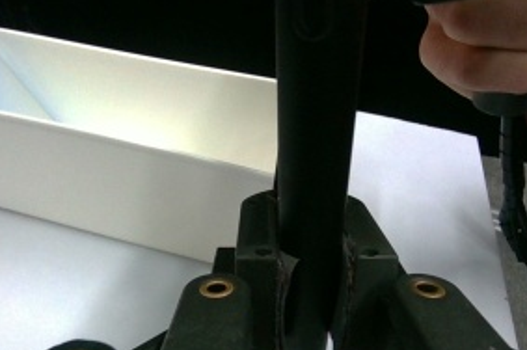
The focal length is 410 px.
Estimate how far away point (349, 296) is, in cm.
7.9
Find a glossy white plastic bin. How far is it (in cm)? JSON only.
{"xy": [144, 164], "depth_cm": 21.8}
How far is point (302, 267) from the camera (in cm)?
8.4
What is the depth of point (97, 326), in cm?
23.7
